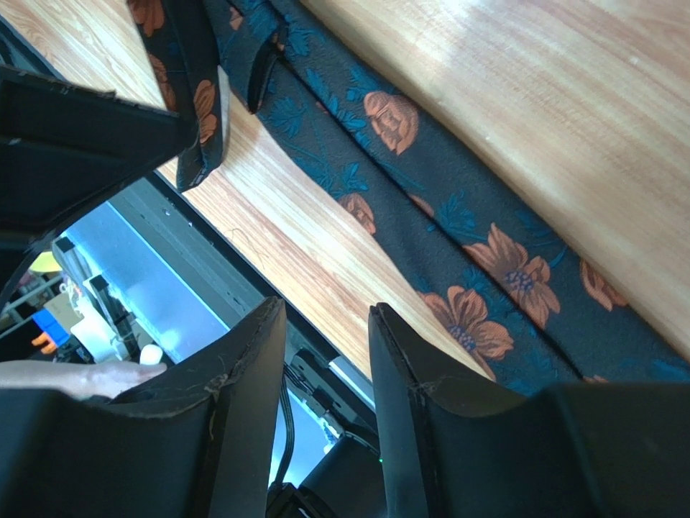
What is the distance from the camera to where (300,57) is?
0.176 meters

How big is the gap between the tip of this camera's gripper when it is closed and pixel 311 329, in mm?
196

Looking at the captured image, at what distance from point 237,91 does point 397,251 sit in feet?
0.349

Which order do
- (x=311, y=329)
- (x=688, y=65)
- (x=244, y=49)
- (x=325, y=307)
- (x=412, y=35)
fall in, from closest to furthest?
1. (x=688, y=65)
2. (x=412, y=35)
3. (x=244, y=49)
4. (x=325, y=307)
5. (x=311, y=329)

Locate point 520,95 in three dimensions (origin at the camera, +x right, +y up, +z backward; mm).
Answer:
(50, 47, -134)

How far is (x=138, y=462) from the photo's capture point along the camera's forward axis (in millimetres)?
44

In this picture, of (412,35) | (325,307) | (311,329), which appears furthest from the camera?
(311,329)

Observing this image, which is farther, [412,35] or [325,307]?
[325,307]

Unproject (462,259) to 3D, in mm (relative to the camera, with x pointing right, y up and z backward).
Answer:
(46, 0, -183)

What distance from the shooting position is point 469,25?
131 mm

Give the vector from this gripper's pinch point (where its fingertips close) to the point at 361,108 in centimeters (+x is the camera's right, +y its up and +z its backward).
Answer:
(1.3, 7.2, -2.1)

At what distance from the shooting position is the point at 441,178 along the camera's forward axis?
16.5cm

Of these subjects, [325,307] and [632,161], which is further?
[325,307]

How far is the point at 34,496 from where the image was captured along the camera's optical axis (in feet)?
0.097

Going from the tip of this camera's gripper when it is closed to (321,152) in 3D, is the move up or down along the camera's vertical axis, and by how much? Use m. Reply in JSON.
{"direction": "up", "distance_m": 0.062}

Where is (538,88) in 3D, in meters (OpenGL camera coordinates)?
(0.053, 0.047, -0.129)

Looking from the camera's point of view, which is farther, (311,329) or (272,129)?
(311,329)

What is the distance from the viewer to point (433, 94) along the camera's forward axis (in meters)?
0.153

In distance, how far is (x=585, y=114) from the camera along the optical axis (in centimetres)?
12.5

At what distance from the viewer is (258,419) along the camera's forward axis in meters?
0.092

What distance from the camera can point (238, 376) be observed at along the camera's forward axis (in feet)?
0.275

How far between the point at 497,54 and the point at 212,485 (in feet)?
0.419

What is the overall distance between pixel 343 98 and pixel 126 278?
2.000 feet

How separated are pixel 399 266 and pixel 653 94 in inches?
4.44

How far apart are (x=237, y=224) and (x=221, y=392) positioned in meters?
0.253

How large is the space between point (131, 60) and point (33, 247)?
0.163m

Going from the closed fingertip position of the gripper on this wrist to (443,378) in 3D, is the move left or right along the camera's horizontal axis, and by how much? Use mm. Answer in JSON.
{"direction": "right", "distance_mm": 24}
